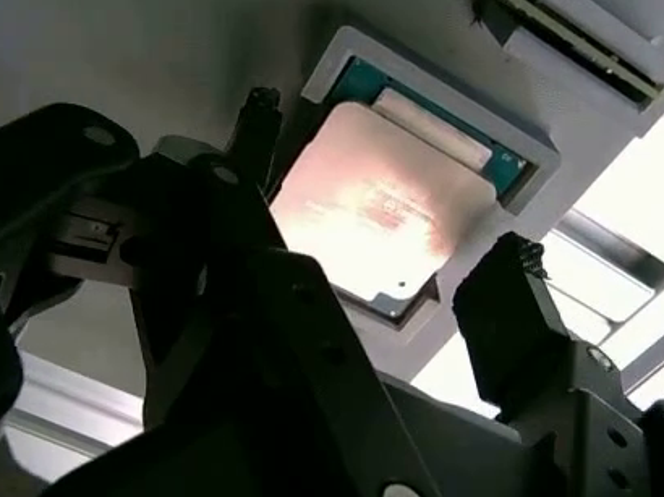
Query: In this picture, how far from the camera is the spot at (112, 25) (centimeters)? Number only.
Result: 13.9
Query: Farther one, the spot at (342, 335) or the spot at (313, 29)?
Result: spot at (313, 29)
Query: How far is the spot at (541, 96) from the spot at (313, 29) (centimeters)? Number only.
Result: 5.3
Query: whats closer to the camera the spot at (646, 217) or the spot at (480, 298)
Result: spot at (480, 298)
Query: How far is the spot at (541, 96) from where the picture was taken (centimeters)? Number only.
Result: 14.4
